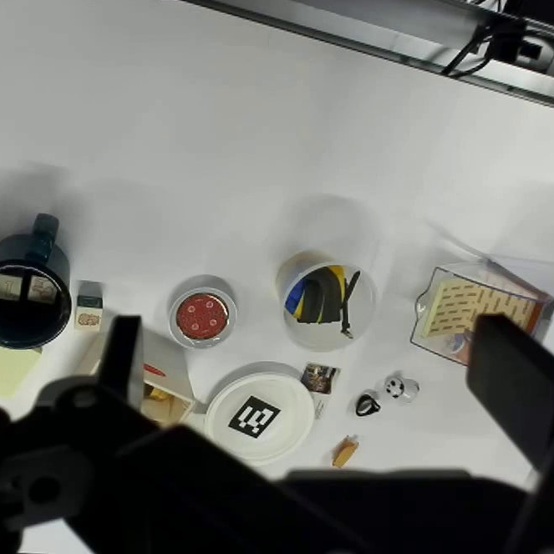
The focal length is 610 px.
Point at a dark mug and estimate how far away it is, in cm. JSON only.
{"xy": [19, 292], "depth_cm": 67.6}
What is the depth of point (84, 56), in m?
0.634
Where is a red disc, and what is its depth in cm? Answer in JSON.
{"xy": [201, 310], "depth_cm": 75.4}
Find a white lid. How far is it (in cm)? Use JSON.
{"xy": [261, 410], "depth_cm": 83.3}
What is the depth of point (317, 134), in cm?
70.2
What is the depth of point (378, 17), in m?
0.725
